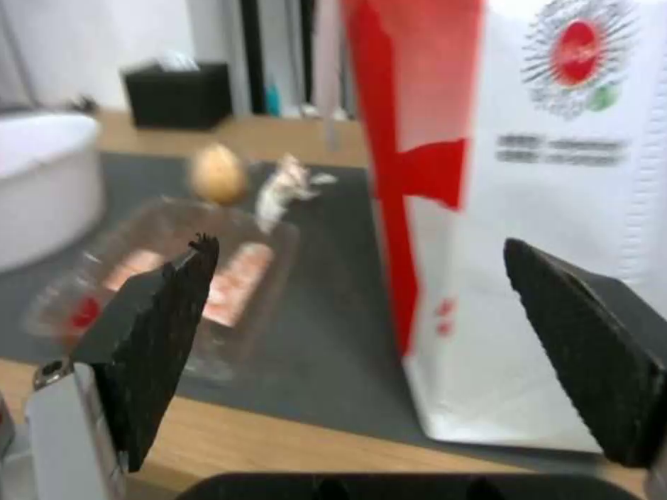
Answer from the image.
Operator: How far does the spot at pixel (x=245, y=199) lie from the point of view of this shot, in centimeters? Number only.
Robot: 53.2
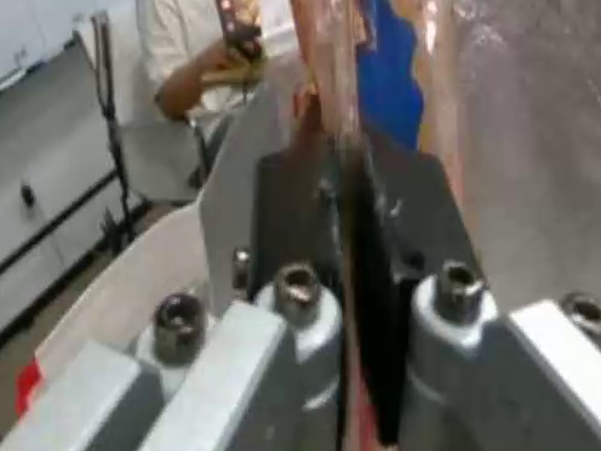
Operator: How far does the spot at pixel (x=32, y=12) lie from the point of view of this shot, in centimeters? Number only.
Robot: 270.1
